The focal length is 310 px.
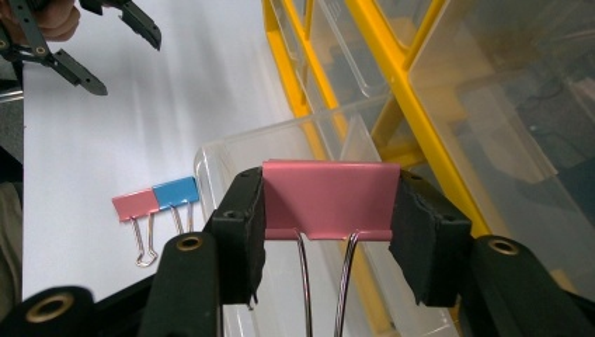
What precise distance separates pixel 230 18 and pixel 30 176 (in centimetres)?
31.7

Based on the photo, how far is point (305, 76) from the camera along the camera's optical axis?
273mm

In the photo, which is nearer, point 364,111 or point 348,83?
point 364,111

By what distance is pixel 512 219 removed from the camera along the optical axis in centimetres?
9.8

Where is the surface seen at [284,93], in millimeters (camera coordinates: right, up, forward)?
(-16, 97, 387)

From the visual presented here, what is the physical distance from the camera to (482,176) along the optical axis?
4.18 inches

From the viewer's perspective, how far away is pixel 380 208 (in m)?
0.084

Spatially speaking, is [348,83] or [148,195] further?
[148,195]

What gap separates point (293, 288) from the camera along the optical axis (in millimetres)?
296

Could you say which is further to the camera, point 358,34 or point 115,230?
point 115,230

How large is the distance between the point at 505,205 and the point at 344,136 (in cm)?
7.5

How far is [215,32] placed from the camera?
426mm

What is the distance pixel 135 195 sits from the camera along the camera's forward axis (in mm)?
308

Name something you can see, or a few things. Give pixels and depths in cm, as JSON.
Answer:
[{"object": "pink binder clip", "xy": [326, 197], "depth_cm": 8.3}, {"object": "open drawer", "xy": [232, 149], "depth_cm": 13.8}]

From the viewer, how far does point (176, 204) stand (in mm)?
316

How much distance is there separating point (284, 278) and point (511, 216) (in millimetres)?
235

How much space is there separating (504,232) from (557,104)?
0.045m

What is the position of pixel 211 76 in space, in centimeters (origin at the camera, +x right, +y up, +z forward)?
(-11.1, 12.1, 39.5)
